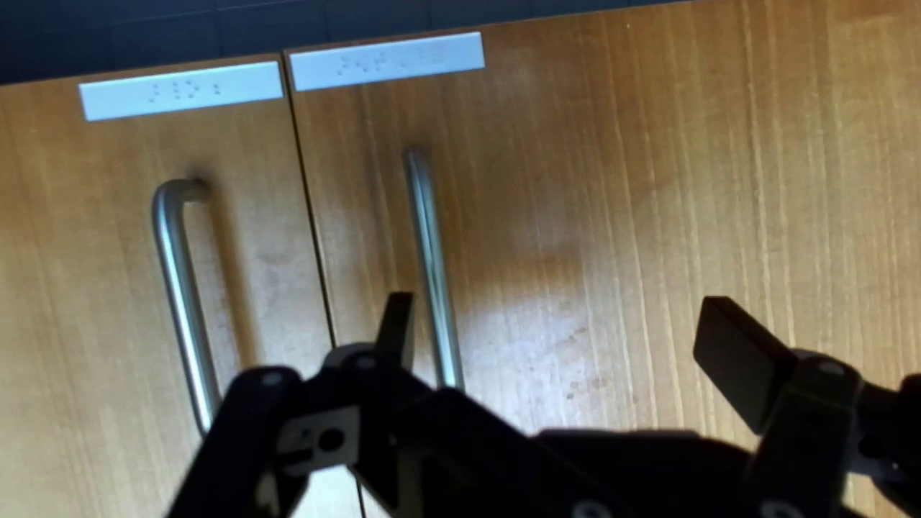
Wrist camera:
To grasp the white label strip at (x=382, y=62), what opening width is needed? A rough figure will do. Tell me briefly.

15 mm

Tell me how far it is between the handle at (x=180, y=191) and the white label strip at (x=382, y=62). A rough figure will do. Tell me briefly.

Somewhere around 91 mm.

Please estimate the real-world length of the white label strip at (x=382, y=62), taking its longest visible dimension. A rough figure will do. Answer in a sentence.

It comes to about 77 mm.

